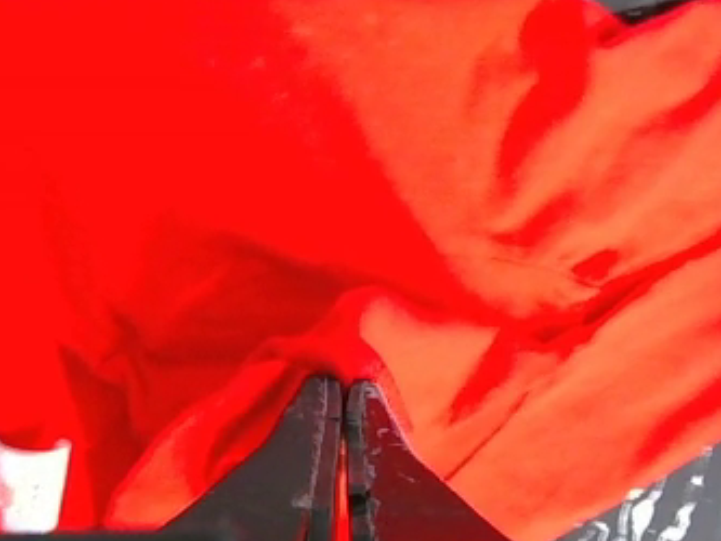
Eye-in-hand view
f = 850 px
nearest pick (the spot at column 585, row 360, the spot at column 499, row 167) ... the spot at column 499, row 167
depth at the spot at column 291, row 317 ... 26.1 cm
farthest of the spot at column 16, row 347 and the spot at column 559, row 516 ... the spot at column 559, row 516
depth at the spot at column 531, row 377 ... 32.1 cm
